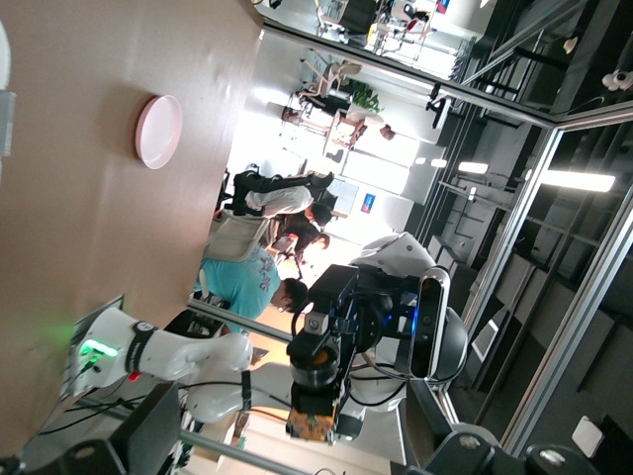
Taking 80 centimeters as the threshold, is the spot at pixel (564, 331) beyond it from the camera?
Yes.
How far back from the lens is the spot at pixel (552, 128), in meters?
Approximately 1.402 meters.
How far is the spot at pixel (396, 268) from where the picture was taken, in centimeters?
Approximately 53.1 centimeters.
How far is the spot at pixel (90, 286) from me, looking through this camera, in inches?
Approximately 35.5 inches.
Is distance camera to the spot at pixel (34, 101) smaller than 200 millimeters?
No.
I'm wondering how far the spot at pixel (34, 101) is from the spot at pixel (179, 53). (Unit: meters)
Approximately 0.450 meters.
